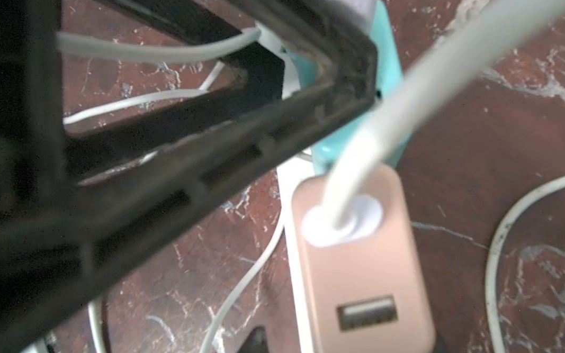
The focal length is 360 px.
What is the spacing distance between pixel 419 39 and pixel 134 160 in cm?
12.3

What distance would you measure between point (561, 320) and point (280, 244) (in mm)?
109

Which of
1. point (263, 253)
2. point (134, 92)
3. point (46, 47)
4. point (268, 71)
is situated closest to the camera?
point (46, 47)

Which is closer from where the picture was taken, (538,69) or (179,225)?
(179,225)

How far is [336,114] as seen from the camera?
0.247 ft

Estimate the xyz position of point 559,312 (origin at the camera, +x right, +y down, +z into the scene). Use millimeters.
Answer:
(100, 46, 119)

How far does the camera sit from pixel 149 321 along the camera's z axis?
6.78 inches

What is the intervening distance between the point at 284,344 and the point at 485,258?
0.280 feet

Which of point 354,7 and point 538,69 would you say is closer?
point 354,7

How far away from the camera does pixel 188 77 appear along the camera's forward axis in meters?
0.19

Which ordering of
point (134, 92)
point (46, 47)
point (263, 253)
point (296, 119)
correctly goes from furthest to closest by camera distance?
point (134, 92) > point (263, 253) > point (296, 119) > point (46, 47)

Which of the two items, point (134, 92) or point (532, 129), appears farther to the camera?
point (134, 92)

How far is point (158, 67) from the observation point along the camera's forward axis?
19.3cm

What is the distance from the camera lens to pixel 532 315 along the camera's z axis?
122 millimetres

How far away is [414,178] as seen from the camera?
0.14 meters

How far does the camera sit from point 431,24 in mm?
149

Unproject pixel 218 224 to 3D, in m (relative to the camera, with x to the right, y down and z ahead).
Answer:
(-0.026, 0.019, 0.168)

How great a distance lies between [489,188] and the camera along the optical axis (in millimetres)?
132

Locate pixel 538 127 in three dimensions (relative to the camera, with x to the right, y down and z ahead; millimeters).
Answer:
(104, -18, 129)

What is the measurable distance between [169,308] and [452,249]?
0.400 ft

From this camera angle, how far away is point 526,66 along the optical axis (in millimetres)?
133

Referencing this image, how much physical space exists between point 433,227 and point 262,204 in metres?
0.07
